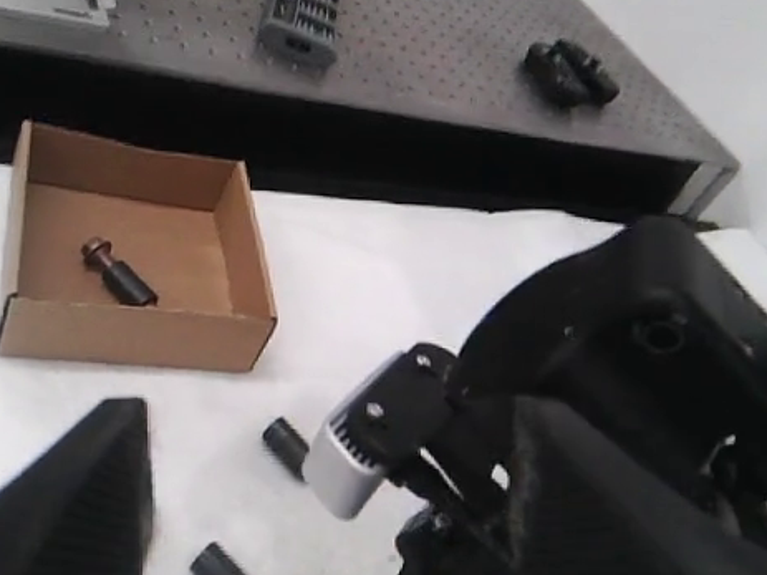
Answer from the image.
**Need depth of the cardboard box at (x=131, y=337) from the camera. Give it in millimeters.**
467 mm

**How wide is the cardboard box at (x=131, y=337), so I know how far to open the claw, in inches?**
6.1 in

